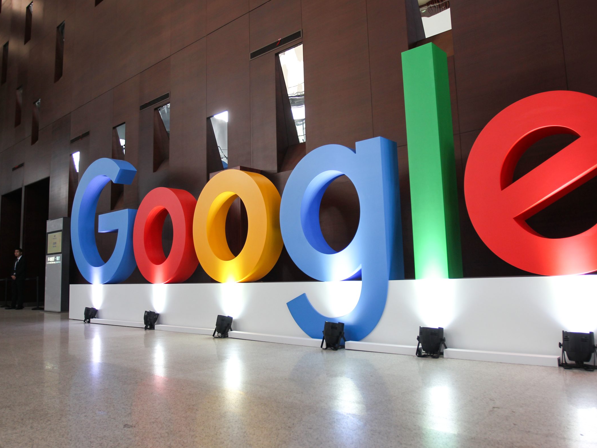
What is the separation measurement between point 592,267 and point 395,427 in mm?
2233

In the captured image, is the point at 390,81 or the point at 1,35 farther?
the point at 1,35

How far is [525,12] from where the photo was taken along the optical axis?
4.62 metres

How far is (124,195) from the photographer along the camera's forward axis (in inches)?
378

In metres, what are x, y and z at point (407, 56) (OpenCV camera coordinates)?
(1.10, -1.70, 4.48)

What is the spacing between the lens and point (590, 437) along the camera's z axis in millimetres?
1923

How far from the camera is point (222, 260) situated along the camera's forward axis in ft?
20.0

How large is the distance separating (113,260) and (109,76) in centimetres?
486

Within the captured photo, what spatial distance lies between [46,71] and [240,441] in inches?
545

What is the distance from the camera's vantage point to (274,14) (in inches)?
276

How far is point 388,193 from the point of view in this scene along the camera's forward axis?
14.8 ft

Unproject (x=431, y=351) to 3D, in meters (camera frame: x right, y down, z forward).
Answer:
(1.15, 1.10, 3.84)

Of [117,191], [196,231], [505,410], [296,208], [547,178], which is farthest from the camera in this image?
[117,191]

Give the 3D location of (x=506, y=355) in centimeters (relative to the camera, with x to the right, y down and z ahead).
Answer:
(166, 104, 353)

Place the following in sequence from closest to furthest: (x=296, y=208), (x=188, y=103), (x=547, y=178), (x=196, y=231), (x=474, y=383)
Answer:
(x=474, y=383) → (x=547, y=178) → (x=296, y=208) → (x=196, y=231) → (x=188, y=103)

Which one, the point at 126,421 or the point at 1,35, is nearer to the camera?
the point at 126,421

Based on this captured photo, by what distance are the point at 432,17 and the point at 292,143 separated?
8.68ft

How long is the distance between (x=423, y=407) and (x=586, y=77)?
3661mm

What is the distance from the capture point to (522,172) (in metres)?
4.57

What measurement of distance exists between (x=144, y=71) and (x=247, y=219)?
14.5ft

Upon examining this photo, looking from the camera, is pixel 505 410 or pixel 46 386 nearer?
pixel 505 410

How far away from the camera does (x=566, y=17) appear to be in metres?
4.37

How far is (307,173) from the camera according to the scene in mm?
5208
